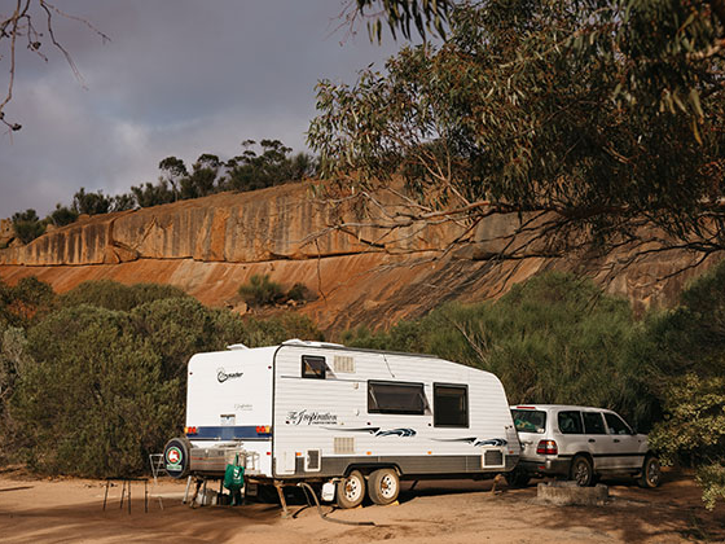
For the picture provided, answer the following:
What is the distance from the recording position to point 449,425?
14.4m

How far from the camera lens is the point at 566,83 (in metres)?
8.76

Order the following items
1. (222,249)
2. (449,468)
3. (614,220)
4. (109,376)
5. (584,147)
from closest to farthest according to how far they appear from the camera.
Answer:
(584,147), (614,220), (449,468), (109,376), (222,249)

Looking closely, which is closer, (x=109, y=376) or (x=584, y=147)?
(x=584, y=147)

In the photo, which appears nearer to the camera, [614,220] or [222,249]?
[614,220]

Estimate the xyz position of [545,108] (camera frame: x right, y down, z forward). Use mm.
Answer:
(1977, -1768, 8602)

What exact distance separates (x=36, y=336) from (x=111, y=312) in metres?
2.37

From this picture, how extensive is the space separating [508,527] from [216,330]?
50.7ft

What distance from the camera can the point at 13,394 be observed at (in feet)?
72.1

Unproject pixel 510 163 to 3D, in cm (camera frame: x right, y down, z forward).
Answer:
(159, -116, 855)

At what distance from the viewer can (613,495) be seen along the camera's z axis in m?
14.4

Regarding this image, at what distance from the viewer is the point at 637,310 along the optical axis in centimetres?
3431

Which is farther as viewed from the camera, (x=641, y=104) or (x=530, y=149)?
(x=530, y=149)

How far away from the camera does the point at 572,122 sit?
838cm

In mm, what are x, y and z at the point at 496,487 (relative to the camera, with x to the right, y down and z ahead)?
(2767, 4451, 16453)

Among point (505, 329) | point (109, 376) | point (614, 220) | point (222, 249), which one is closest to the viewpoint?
point (614, 220)

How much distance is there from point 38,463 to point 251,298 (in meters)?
39.5

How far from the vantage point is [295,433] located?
12.4 meters

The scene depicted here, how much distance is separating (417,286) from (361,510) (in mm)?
35864

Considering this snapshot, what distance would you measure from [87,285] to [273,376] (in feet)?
131

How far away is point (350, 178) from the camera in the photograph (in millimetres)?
10492

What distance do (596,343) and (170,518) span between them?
1407 cm

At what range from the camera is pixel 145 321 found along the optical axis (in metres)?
22.6
